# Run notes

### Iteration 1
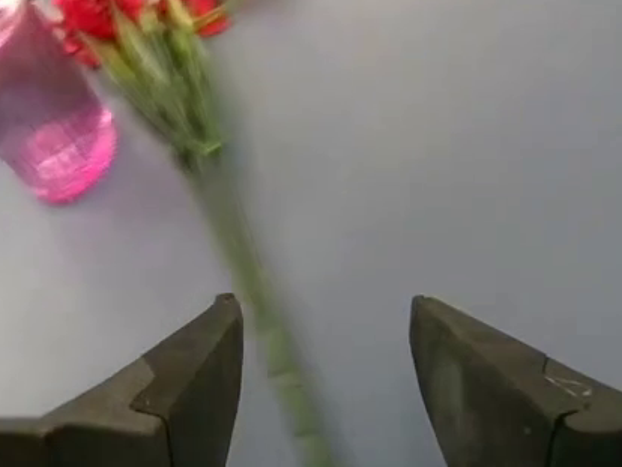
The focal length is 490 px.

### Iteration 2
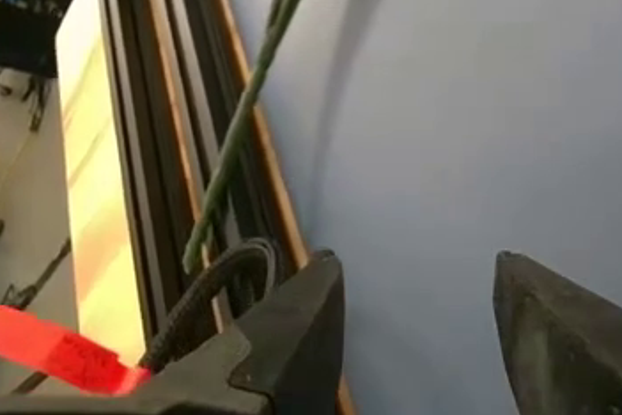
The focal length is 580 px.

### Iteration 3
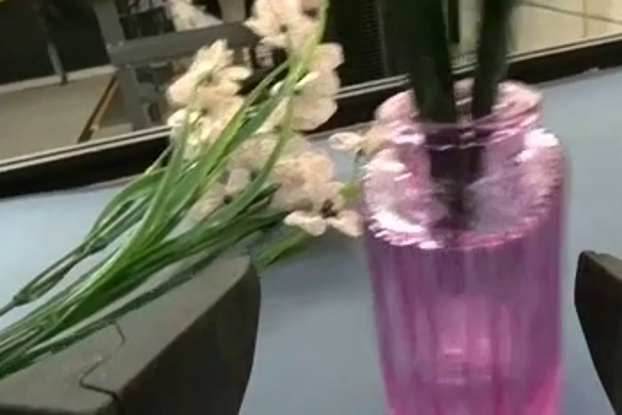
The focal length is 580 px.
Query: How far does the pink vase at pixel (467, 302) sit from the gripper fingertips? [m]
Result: 0.011 metres
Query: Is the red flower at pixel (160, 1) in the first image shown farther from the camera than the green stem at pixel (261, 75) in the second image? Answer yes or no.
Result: yes
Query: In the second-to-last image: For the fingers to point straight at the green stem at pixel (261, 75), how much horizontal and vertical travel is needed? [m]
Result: left: 0.046 metres, up: 0.022 metres
